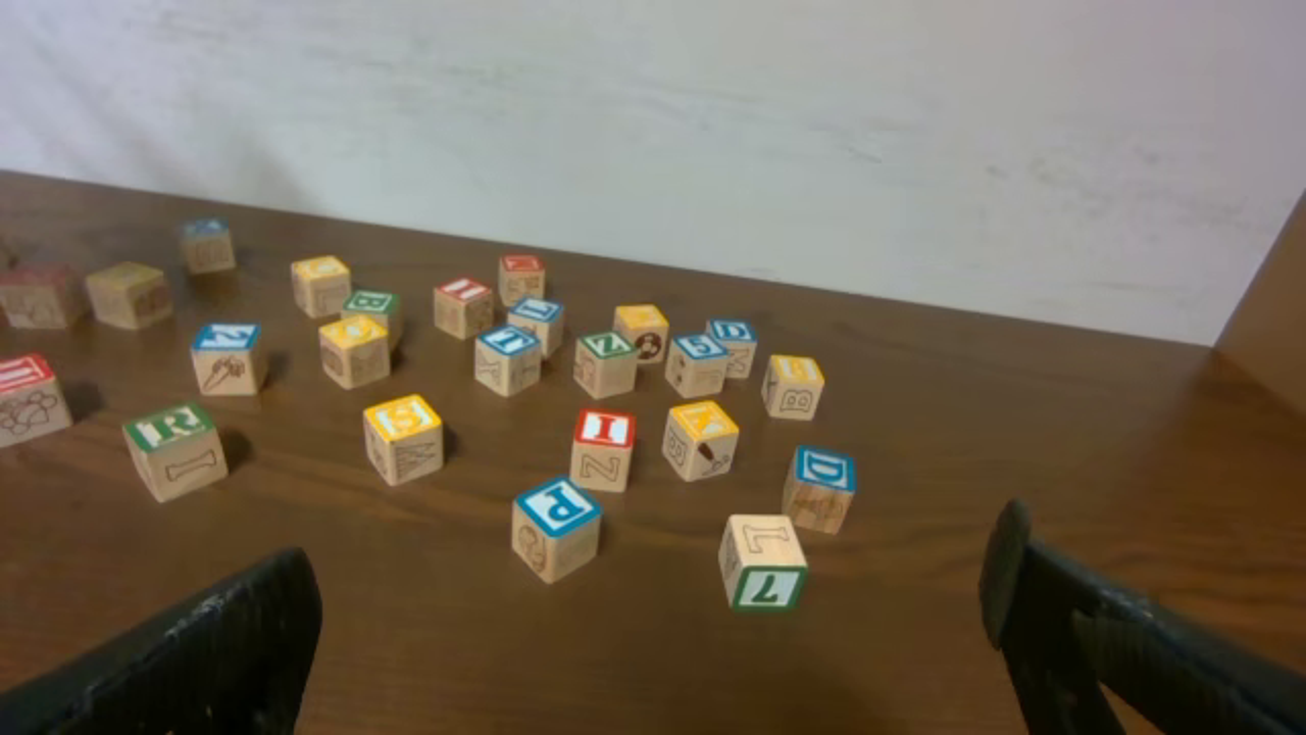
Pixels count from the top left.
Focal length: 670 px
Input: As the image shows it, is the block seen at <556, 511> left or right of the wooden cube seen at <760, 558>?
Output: Left
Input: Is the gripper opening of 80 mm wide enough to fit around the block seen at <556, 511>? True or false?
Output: True
